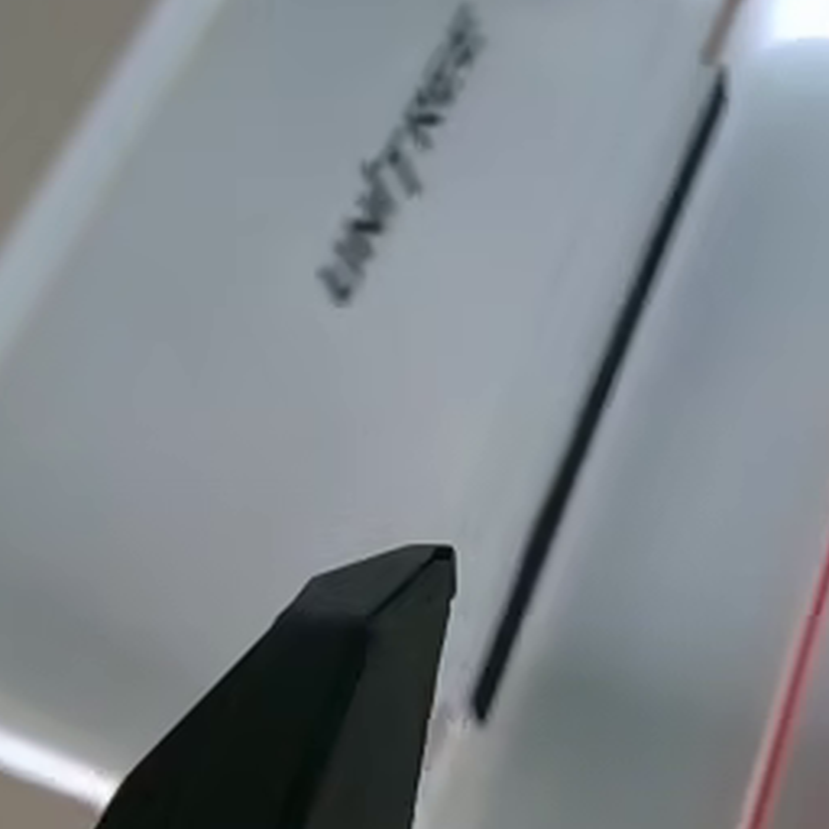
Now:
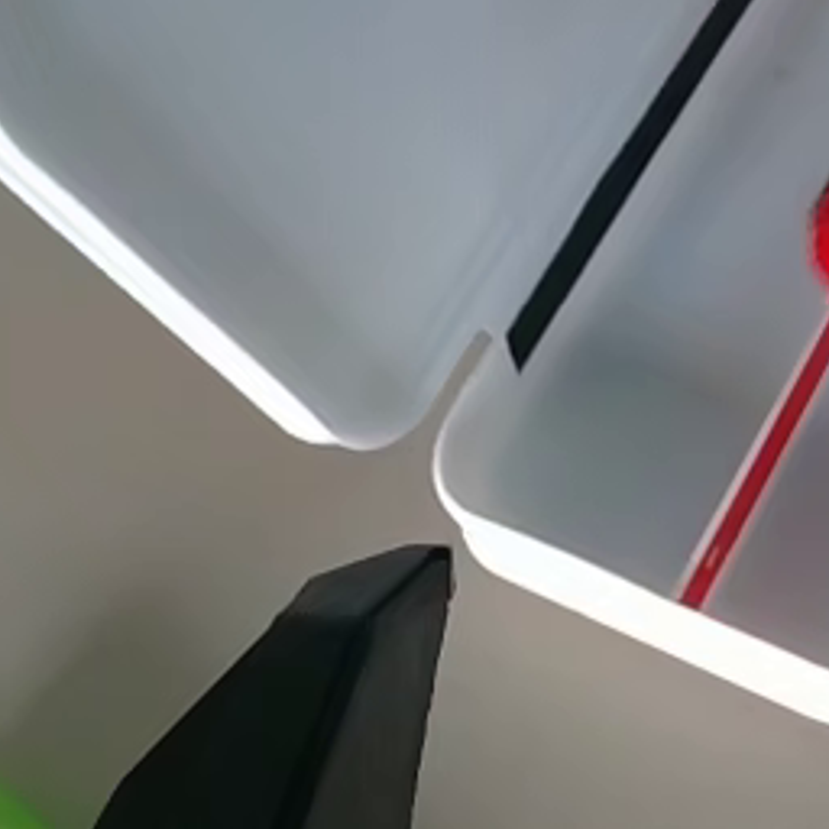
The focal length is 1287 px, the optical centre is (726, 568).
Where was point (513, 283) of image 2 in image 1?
[463, 646]
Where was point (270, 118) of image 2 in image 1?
[199, 566]
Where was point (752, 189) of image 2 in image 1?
[689, 496]
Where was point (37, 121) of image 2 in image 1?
out of view
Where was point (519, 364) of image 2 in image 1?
[482, 725]
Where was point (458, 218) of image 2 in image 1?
hidden
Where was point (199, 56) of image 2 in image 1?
[118, 529]
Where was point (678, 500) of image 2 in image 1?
out of view
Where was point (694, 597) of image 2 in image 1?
out of view
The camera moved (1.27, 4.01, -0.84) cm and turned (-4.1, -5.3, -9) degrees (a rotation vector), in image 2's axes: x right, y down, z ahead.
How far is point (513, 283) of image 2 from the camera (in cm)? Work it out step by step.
In image 1: (463, 646)
Lens distortion: small
Without the rotation = (463, 646) rotated by (4.1, 5.3, 9) degrees = (583, 521)
Shift in y = 521 - 283 = 238 px
Pixels from centre = 521 - 568 = -47 px
Depth = (focal length * move down - pixels from centre * move ahead) / shift = (1287 * 4.01 - (-47) * (-0.84)) / 238 = (5160.87 - 39.48) / 238 = 5121.39 / 238 = 21.5 cm
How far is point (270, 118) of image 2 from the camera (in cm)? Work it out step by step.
In image 1: (199, 566)
Lens distortion: small
Without the rotation = (199, 566) rotated by (4.1, 5.3, 9) degrees = (344, 404)
Shift in y = 404 - 118 = 286 px
Pixels from centre = 404 - 568 = -164 px
Depth = (focal length * move down - pixels from centre * move ahead) / shift = (1287 * 4.01 - (-164) * (-0.84)) / 286 = (5160.87 - 137.76) / 286 = 5023.11 / 286 = 17.6 cm
